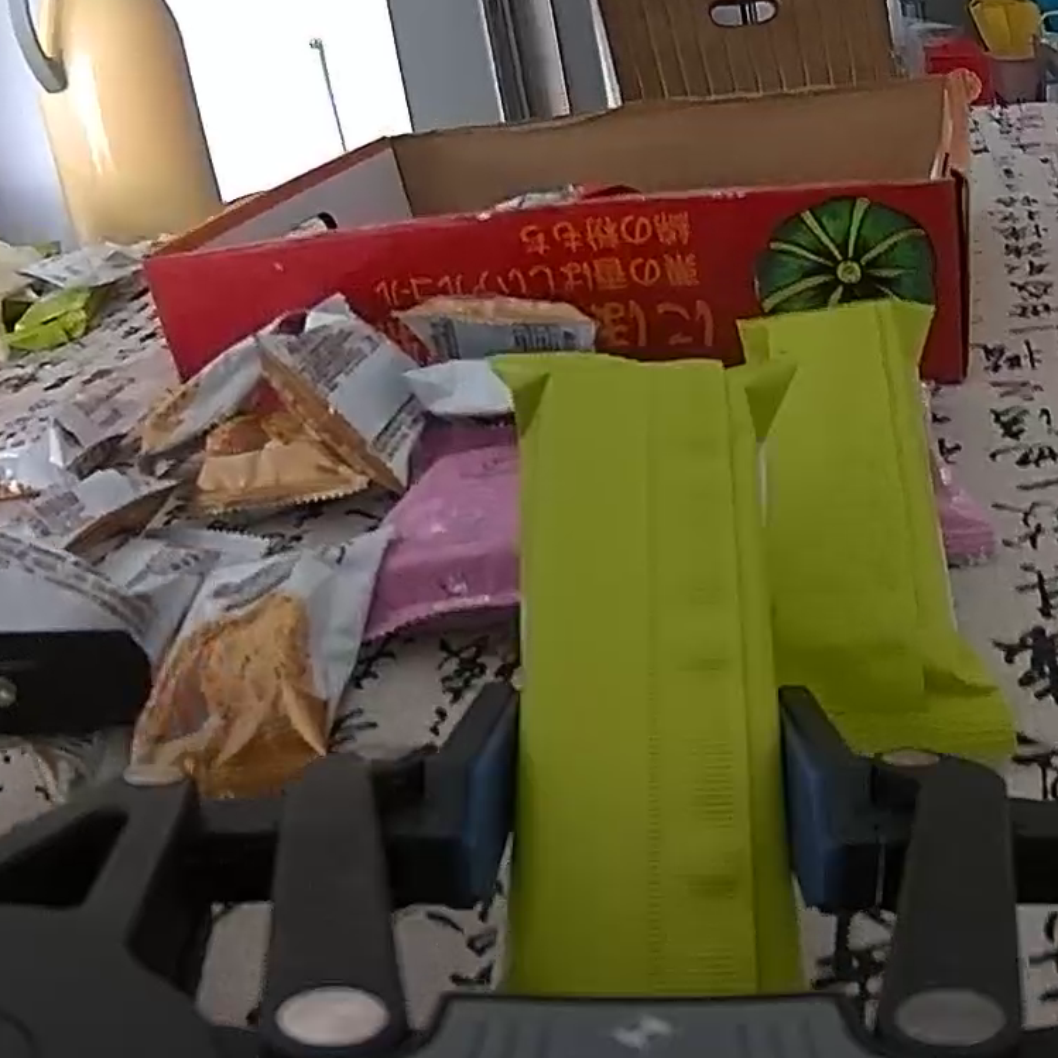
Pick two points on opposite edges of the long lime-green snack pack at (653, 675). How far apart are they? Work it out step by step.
Actual span ≈ 3.1 cm
Edges: (522, 677), (774, 674)
Apparent span = √((774 - 522)² + (677 - 674)²) = 252 px
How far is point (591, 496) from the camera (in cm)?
14.5
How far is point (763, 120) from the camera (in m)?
0.52
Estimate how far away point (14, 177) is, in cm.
316.0
